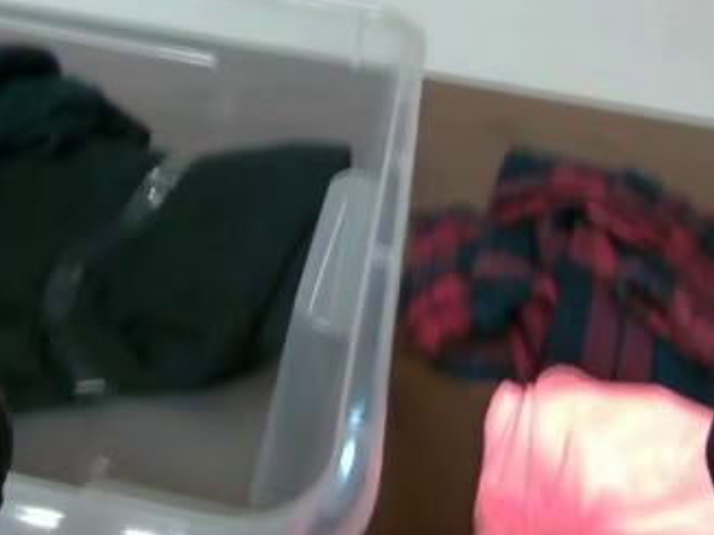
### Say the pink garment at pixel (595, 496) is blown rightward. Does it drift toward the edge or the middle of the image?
The edge.

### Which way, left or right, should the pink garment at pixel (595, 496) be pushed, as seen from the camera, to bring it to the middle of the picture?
Left.

